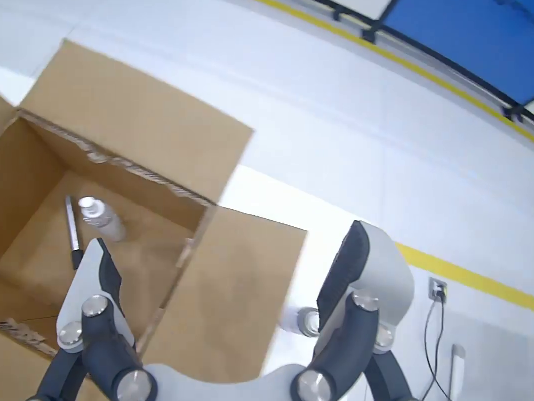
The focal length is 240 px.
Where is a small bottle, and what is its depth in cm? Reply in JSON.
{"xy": [99, 214], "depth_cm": 32.3}
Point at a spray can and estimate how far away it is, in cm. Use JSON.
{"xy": [301, 321], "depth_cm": 37.2}
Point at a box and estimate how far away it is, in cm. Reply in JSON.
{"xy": [205, 273], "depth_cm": 27.5}
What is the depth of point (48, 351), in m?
0.24
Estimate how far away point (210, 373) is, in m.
0.23
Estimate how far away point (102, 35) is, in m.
1.37
